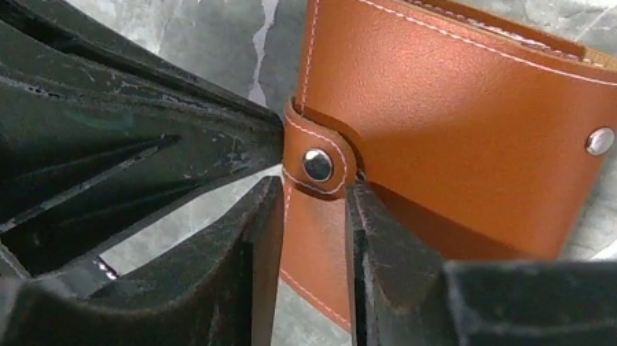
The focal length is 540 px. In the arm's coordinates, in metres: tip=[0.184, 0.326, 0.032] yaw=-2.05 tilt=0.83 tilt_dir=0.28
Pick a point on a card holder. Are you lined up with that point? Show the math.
Card holder: pixel (478, 120)
Where the gripper would land if lowered vertically: (328, 181)
Error right in the image ≈ 0.040 m
Error up in the image ≈ 0.024 m
Image right, in the arm's axes = (cos(yaw), sin(yaw)) = (cos(-2.05), sin(-2.05)) = (-0.461, -0.887)
Image up, in the arm's axes = (-sin(yaw), cos(yaw)) = (0.887, -0.461)
Move = error right * image right + error up * image up = 0.040 * (-0.461, -0.887) + 0.024 * (0.887, -0.461) = (0.003, -0.047) m
New position = tip + move = (0.184, 0.326) + (0.003, -0.047) = (0.187, 0.279) m
Length of the move = sqrt(0.003^2 + (-0.047)^2) = 0.047 m
Lined up (within 0.02 m)? 0.047 >= 0.02, so no
